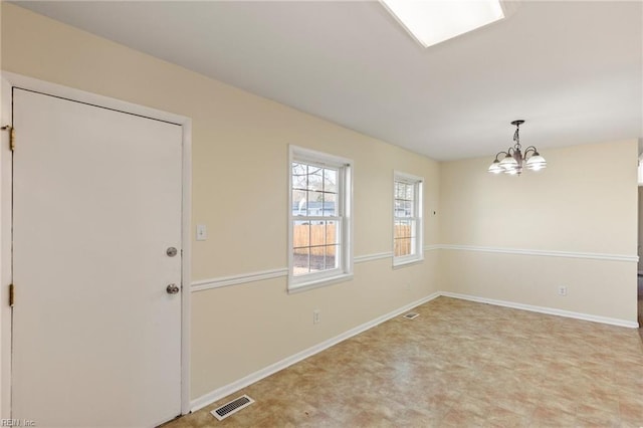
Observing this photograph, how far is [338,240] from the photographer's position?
145 inches

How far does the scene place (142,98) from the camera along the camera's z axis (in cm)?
201

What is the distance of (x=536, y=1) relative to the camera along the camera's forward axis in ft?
4.83

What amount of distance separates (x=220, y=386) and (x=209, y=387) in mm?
94

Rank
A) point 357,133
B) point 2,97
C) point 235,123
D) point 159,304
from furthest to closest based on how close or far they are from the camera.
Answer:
point 357,133, point 235,123, point 159,304, point 2,97

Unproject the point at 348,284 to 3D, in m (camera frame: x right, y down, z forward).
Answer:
(0.31, 0.83, 3.67)

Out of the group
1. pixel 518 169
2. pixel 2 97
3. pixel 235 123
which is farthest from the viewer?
pixel 518 169

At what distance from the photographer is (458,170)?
552 cm

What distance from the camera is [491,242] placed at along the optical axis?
5164 millimetres

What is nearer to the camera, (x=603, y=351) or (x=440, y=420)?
(x=440, y=420)

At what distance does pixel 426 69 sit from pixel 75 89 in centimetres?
218

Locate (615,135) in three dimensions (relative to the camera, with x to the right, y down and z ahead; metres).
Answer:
(3.64, -0.98, 3.86)

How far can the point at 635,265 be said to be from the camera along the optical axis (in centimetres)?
405

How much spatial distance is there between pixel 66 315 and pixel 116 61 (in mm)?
1513

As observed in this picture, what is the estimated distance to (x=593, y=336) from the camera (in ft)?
12.2

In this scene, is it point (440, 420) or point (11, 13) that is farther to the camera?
point (440, 420)

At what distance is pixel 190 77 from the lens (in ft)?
7.38

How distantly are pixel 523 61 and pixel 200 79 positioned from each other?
224 cm

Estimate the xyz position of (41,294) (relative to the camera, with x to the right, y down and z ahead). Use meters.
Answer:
(-1.49, 0.43, 1.66)

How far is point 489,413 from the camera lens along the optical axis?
7.32 feet

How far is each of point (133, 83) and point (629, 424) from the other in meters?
3.97

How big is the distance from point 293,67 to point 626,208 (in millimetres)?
4691
